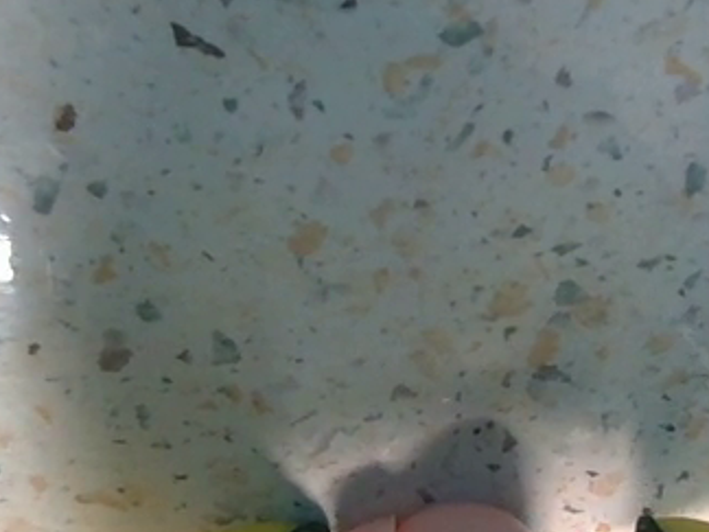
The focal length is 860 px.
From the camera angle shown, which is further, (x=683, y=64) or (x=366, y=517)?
(x=366, y=517)

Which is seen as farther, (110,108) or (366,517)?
(366,517)

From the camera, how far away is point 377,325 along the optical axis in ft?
0.267

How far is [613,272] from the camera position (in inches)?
3.16

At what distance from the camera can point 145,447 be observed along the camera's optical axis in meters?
0.086

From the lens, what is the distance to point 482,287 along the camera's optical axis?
0.080 m

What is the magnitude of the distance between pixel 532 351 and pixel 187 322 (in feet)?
0.108

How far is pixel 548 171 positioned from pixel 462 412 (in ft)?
0.089

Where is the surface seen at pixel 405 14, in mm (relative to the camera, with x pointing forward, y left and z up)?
(67, -4, 20)

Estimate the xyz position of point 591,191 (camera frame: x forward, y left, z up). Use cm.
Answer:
(7.6, -2.2, 0.7)

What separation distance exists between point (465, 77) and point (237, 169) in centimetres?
2.0

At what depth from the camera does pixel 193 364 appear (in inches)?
3.23

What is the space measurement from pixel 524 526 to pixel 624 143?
41 millimetres

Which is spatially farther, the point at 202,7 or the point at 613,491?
the point at 613,491

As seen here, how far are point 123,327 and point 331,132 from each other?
2.6 cm

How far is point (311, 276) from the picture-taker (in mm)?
78

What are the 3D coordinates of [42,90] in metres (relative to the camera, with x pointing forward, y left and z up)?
(0.069, 0.024, 0.014)

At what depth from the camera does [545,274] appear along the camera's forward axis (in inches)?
3.14

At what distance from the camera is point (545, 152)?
0.242 ft

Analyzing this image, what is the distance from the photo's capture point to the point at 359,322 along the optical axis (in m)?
0.081

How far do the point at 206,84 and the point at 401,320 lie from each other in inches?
1.10
